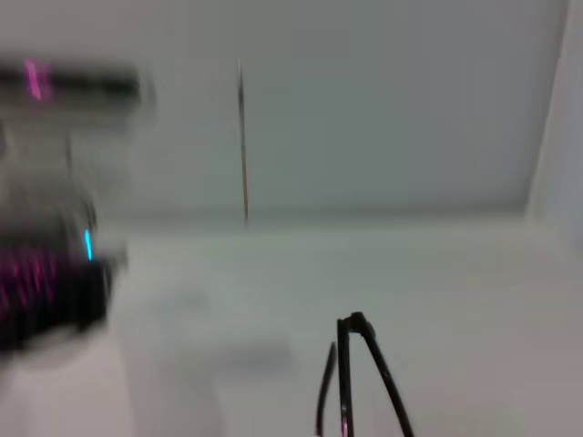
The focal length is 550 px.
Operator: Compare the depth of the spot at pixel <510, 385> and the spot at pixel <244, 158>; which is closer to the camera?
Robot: the spot at pixel <510, 385>
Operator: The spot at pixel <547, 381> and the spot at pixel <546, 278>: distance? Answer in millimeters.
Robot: about 177 mm
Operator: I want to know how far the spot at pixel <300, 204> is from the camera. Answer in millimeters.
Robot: about 762 mm
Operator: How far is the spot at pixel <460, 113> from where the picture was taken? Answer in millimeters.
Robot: about 730 mm
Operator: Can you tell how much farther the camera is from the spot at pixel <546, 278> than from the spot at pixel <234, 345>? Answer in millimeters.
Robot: about 107 mm
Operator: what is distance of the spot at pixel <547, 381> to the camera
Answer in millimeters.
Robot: about 476 mm
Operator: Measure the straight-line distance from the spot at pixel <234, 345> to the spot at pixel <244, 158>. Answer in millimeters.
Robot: about 284 mm
